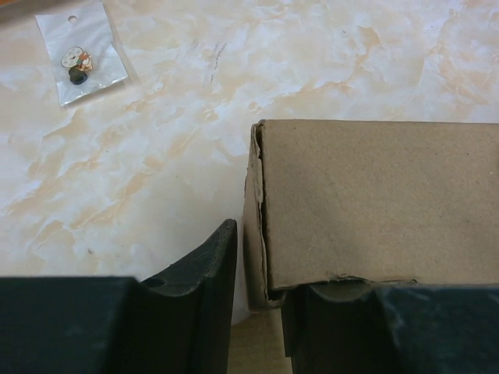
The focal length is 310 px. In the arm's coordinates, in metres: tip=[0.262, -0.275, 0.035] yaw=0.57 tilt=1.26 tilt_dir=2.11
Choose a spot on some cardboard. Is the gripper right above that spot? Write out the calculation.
Cardboard: pixel (373, 202)
Going straight down, the gripper lands at: (255, 226)
Gap right in the image: about 0.025 m
Gap up in the image: about -0.013 m (measured in the arm's xy plane; from this camera angle, the point appears above the landing spot)
Image right, in the arm's axes = (cos(yaw), sin(yaw)) = (cos(0.57), sin(0.57)) = (0.842, 0.540)
Image up, in the arm's axes = (-sin(yaw), cos(yaw)) = (-0.540, 0.842)
Move = gap right * image right + gap up * image up = 0.025 * (0.842, 0.540) + (-0.013) * (-0.540, 0.842) = (0.028, 0.003) m
Goal = tip + move = (0.262, -0.275) + (0.028, 0.003) = (0.290, -0.272) m
Length of the move = sqrt(0.028^2 + 0.003^2) = 0.028 m
Lined up (within 0.02 m)? 0.028 >= 0.02, so no
